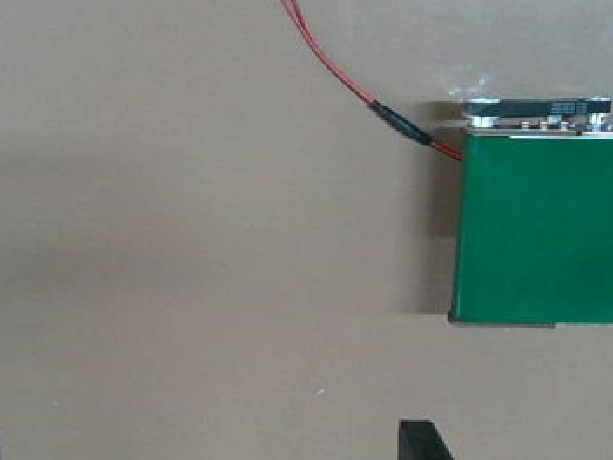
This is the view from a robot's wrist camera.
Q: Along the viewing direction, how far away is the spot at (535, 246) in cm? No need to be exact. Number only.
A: 54
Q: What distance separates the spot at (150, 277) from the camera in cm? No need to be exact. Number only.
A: 60
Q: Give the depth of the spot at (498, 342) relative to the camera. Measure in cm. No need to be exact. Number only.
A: 64
